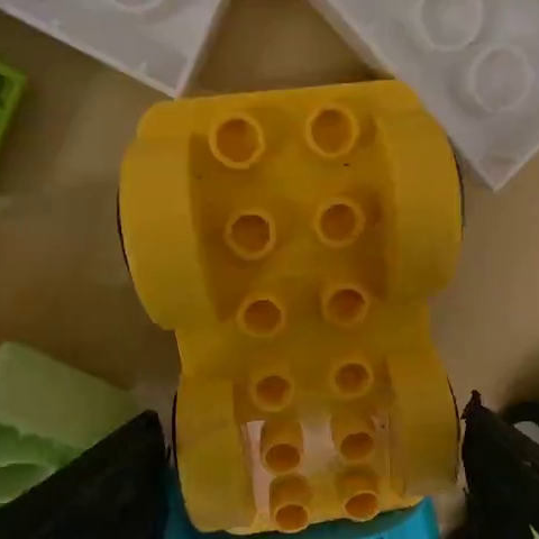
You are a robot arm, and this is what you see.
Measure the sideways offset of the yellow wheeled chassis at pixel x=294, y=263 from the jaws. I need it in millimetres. Left by 4 mm
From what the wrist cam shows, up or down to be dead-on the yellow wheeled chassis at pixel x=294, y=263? Up
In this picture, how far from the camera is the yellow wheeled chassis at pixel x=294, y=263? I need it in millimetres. About 81 mm
